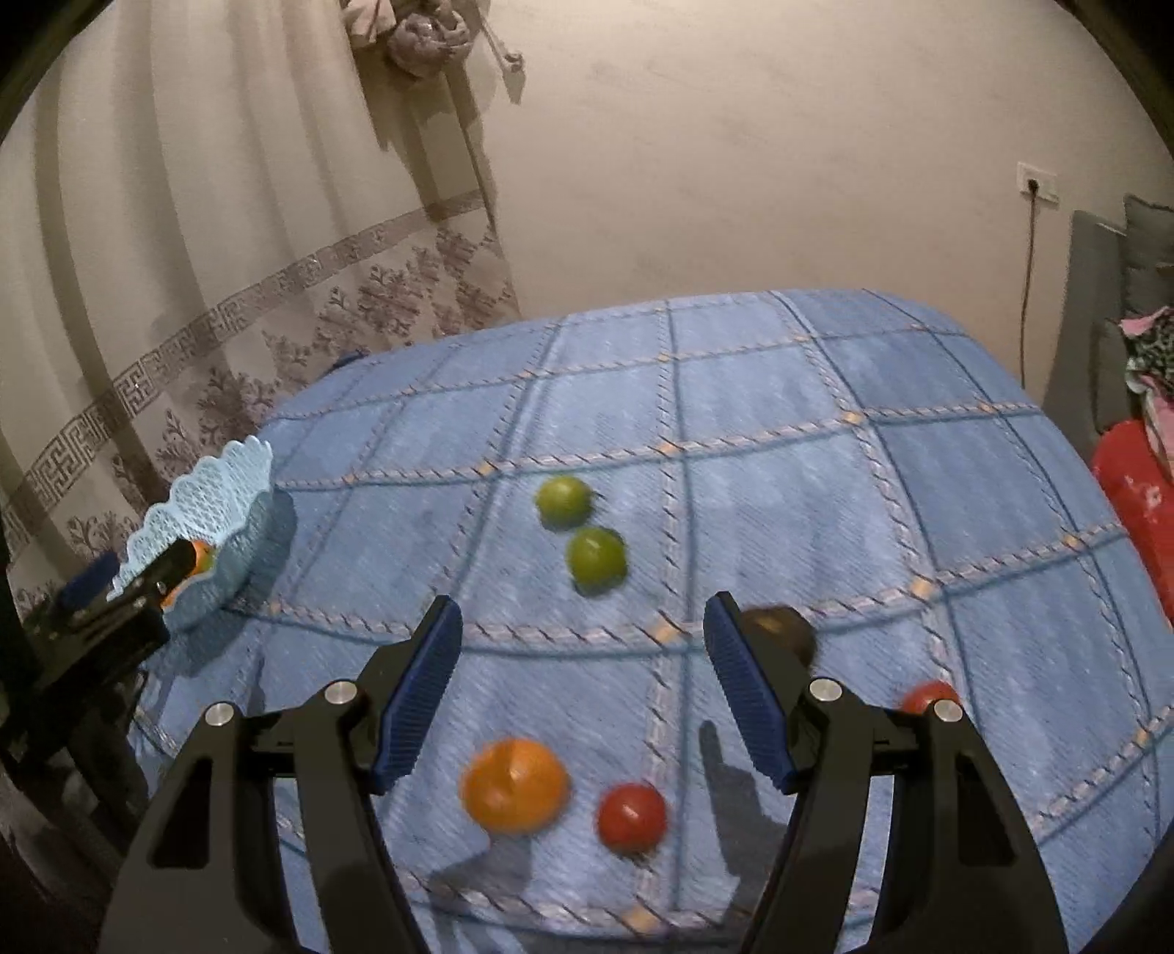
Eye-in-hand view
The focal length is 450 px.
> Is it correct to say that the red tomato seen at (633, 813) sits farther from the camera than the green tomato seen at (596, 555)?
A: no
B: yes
A: no
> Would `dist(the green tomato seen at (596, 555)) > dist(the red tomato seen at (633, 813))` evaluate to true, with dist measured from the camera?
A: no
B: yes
B: yes
